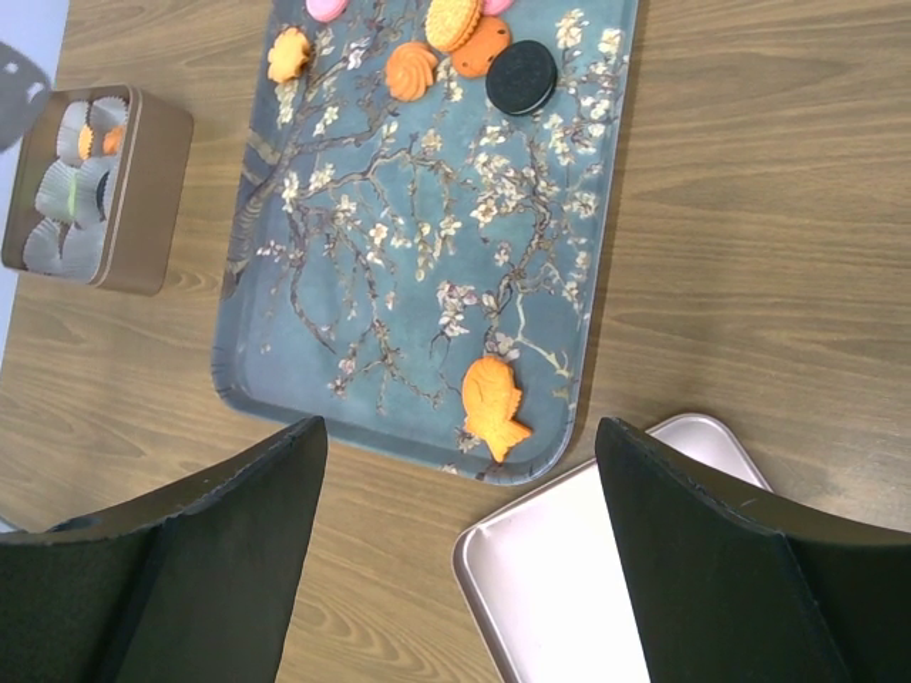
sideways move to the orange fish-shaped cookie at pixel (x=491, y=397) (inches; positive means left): -0.8
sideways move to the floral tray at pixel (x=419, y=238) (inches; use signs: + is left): +1.1
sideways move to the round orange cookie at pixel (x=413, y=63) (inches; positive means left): +1.3
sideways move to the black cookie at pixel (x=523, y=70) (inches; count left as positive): -1.6
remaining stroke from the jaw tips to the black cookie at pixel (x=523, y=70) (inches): 10.9
